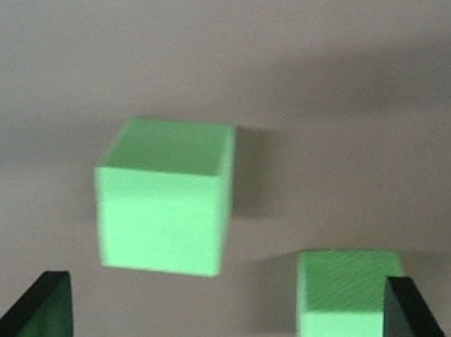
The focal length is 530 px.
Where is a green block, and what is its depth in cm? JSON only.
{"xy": [165, 178], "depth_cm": 25.6}
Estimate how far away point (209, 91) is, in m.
0.302
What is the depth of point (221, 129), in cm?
30.4
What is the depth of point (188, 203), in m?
0.260
